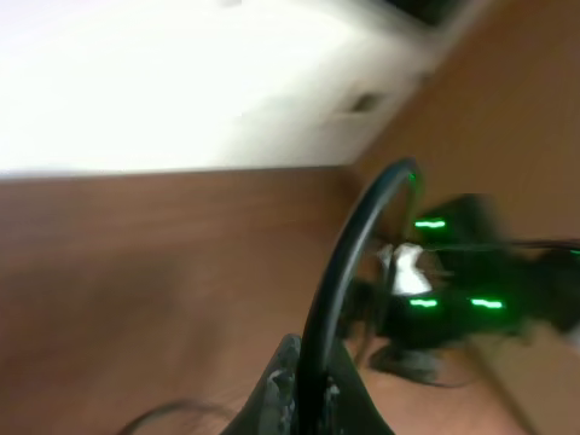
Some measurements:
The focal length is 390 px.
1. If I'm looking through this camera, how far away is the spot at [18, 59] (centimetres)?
Roughly 44.4 centimetres.
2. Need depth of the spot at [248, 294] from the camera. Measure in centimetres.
Roughly 65.3 centimetres.
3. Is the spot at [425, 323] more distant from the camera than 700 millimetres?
No.
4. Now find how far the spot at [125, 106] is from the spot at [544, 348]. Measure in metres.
Roughly 0.900 metres.
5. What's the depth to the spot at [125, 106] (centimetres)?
Roughly 56.0 centimetres.
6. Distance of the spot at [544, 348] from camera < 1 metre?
Yes.
